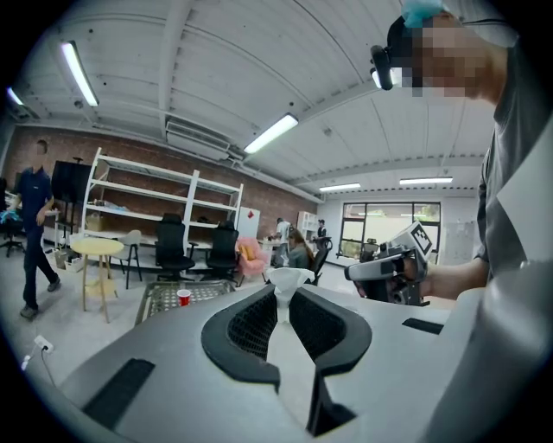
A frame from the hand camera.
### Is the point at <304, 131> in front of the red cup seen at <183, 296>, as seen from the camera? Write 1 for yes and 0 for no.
0

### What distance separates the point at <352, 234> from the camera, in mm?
4758 mm

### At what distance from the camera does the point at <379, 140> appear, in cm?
174.8 cm

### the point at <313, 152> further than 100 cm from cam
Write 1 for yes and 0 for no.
1

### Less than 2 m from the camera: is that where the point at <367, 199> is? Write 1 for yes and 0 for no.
0

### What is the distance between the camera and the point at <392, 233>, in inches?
144.7 in

